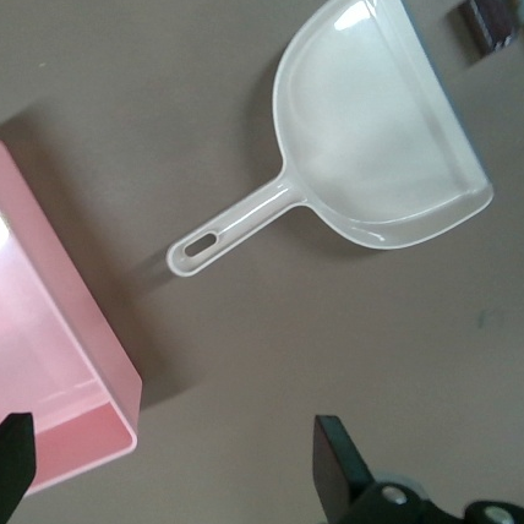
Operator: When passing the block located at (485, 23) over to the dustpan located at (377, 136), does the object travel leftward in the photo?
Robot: Yes
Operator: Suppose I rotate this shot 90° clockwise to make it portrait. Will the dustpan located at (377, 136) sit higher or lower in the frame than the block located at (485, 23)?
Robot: Higher
